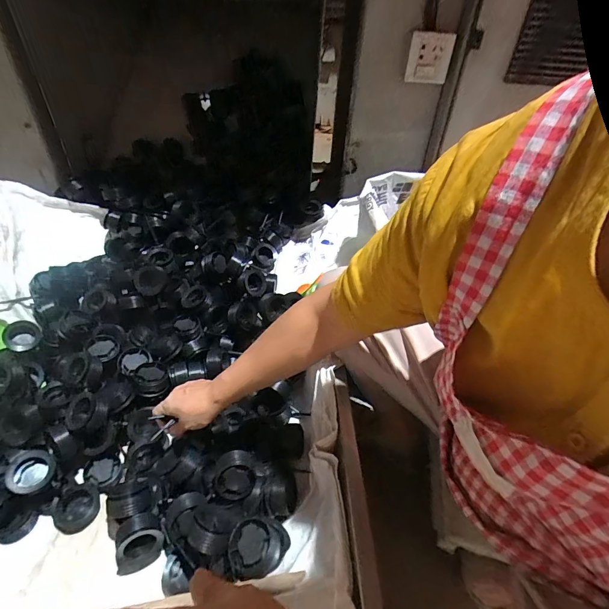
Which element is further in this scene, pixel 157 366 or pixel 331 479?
pixel 157 366

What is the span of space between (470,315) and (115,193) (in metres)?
0.943

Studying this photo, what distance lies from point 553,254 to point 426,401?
35.1 centimetres

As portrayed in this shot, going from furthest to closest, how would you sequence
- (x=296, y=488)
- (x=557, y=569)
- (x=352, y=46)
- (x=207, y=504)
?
(x=352, y=46)
(x=296, y=488)
(x=207, y=504)
(x=557, y=569)

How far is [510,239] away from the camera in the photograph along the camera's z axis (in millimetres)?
225

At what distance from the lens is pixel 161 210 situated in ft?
2.925

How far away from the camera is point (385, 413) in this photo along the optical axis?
0.765m

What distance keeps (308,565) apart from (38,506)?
1.433 feet

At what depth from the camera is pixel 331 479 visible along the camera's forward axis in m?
0.499

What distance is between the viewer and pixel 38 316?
28.39 inches

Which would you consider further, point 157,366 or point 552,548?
point 157,366

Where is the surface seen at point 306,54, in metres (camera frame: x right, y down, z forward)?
(0.006, -0.743, 1.048)

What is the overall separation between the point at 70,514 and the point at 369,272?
59.5 centimetres

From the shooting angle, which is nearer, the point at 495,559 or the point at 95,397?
the point at 495,559

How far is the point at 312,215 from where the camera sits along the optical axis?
0.938m

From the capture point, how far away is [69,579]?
20.00 inches

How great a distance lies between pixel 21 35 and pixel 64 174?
11.66 inches

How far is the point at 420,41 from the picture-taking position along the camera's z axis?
72.8cm

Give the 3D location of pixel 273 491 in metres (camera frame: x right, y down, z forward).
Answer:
(-0.046, 0.278, 0.526)

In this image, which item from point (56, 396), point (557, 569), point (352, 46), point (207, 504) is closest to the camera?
point (557, 569)

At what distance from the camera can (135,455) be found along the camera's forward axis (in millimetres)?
588

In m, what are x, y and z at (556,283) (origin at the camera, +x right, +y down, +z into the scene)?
(0.139, -0.011, 0.195)

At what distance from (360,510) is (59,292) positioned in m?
0.722
